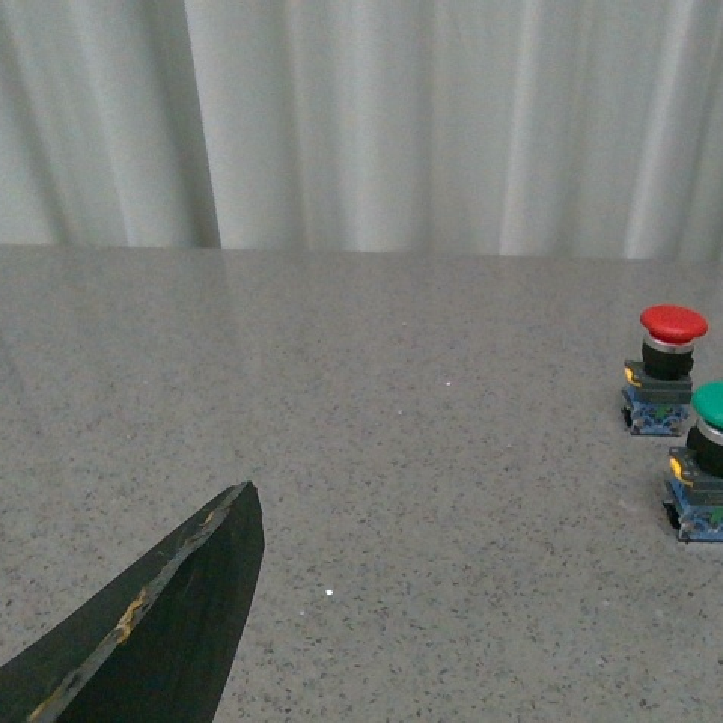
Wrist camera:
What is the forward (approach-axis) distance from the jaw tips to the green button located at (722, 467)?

139 mm

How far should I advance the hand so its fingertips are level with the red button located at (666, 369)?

232 mm

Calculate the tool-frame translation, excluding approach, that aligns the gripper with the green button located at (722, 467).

right by 124 mm; down by 111 mm

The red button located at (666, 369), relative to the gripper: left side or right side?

right

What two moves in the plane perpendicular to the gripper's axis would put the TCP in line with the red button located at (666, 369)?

right by 129 mm; down by 112 mm

